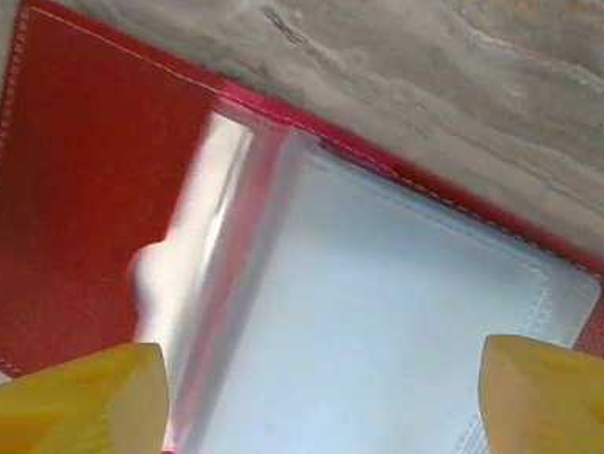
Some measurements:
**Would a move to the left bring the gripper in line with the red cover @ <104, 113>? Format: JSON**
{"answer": true}

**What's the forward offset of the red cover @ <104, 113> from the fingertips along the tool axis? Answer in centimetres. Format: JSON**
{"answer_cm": 7.7}

